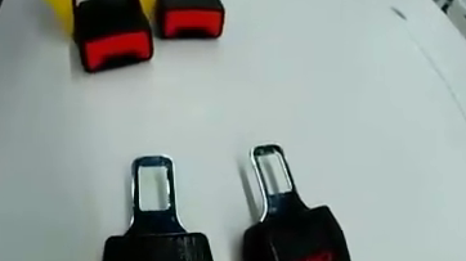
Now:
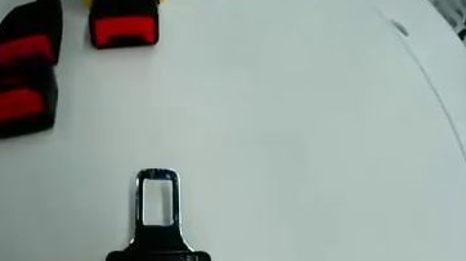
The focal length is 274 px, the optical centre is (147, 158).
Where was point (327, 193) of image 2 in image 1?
[378, 156]
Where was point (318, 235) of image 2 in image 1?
[380, 191]
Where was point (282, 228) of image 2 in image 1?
[356, 186]
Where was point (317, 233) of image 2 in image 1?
[379, 189]
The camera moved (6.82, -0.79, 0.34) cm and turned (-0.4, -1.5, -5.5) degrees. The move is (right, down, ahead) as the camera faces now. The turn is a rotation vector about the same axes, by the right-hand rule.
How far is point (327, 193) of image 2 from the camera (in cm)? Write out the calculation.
In image 1: (378, 156)
Lens distortion: too large to triangulate
Depth ≈ 15.1 cm
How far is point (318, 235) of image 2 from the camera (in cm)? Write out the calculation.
In image 1: (380, 191)
Lens distortion: too large to triangulate
Depth ≈ 14.0 cm
